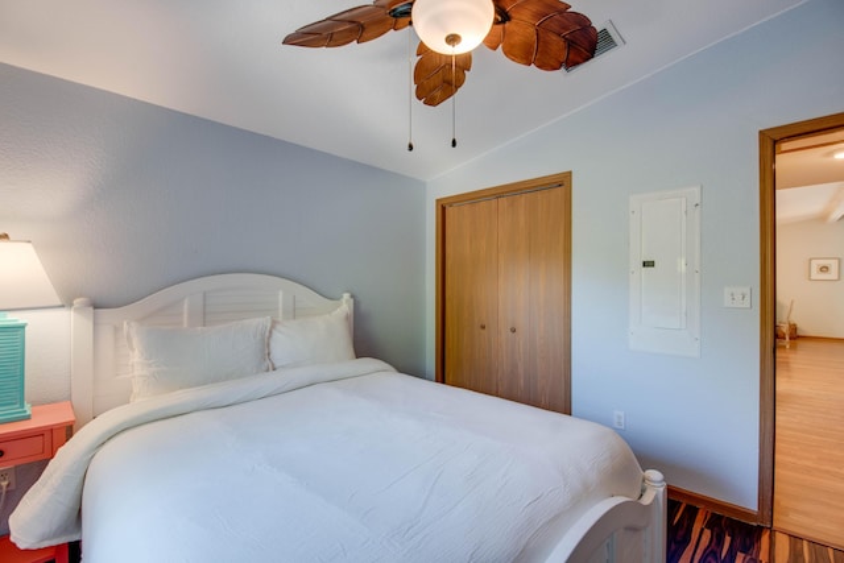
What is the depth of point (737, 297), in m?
1.936
